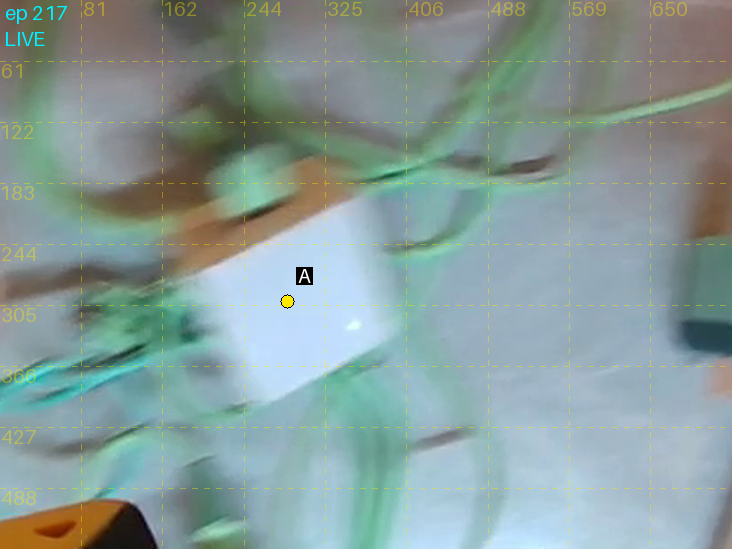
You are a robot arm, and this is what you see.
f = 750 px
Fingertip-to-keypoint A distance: 0.107 meters.
